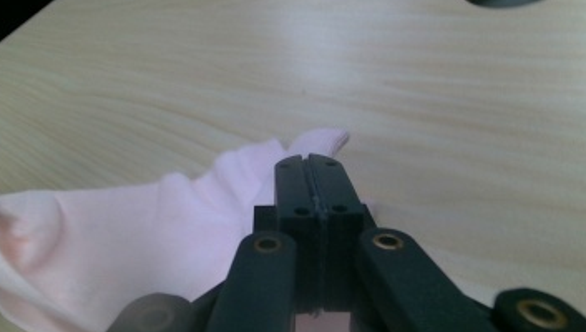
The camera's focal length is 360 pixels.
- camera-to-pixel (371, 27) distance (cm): 23
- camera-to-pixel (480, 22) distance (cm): 21
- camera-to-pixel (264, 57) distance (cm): 25
